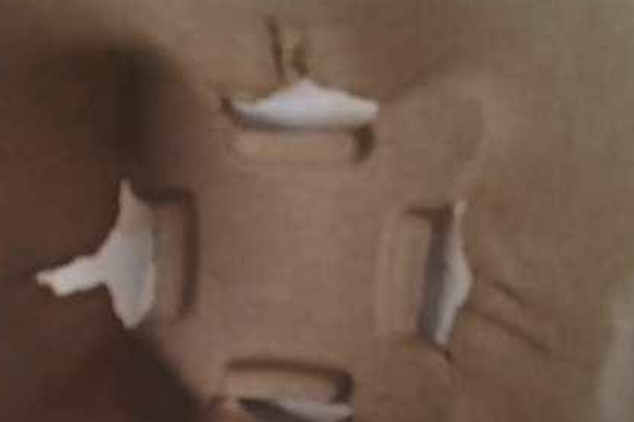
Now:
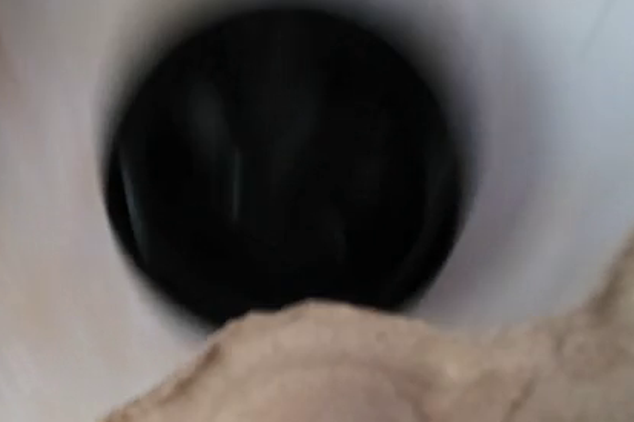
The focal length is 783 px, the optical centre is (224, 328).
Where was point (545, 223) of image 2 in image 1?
out of view
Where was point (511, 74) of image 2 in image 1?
out of view
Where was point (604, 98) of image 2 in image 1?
out of view
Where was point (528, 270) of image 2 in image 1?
out of view
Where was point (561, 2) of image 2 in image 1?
out of view
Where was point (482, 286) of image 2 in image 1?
out of view
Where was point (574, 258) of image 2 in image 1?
out of view
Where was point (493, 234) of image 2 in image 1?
out of view
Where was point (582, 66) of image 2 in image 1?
out of view
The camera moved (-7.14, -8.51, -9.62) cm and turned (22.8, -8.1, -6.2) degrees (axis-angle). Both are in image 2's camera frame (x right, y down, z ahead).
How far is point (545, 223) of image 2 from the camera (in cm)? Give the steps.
Same point in image 1: out of view, so can't triangulate
Estimated depth ≈ 22.7 cm
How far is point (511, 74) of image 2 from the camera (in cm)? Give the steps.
Same point in image 1: out of view, so can't triangulate
Estimated depth ≈ 23.3 cm
